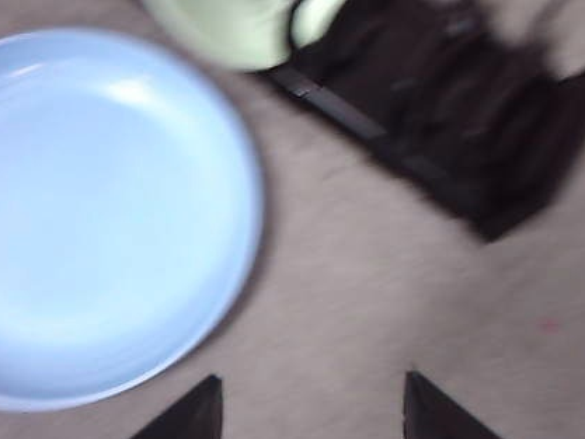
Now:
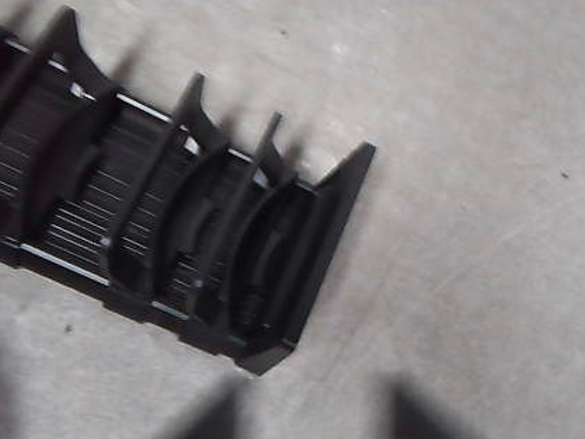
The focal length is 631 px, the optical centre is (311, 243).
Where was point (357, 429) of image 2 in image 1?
[569, 310]
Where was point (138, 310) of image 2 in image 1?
[397, 165]
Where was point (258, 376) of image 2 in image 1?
[490, 243]
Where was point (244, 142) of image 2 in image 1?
[499, 33]
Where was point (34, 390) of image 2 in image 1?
[301, 216]
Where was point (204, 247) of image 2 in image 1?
[455, 120]
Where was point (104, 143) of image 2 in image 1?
[379, 15]
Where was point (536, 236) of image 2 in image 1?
out of view
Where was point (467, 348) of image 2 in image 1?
out of view
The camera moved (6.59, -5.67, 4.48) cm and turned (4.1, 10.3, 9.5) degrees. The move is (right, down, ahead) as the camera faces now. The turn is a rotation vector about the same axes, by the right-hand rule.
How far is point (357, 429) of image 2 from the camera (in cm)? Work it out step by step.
In image 1: (569, 310)
Lens distortion: small
Corrected for the turn = (569, 310) rotated by (-4.1, -10.3, -9.5) degrees = (457, 318)
Shift in y = 318 − 429 = -111 px
Pixels from centre = 318 − 243 = 75 px
Depth = (focal length × move down − pixels from centre × move ahead) / shift = (631 × (-5.67) − 75 × 4.48) / (-111) = (-3577.77 − 336) / (-111) = -3913.77 / (-111) = 35.3 cm
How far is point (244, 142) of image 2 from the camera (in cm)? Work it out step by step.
In image 1: (499, 33)
Lens distortion: small
Corrected for the turn = (499, 33) rotated by (-4.1, -10.3, -9.5) degrees = (347, 70)
Shift in x = 347 − 244 = 103 px
Pixels from centre = 347 − 311 = 36 px
Depth = (focal length × move right − pixels from centre × move ahead) / shift = (631 × 6.59 − 36 × 4.48) / 103 = (4158.29 − 161.28) / 103 = 3997.01 / 103 = 38.8 cm
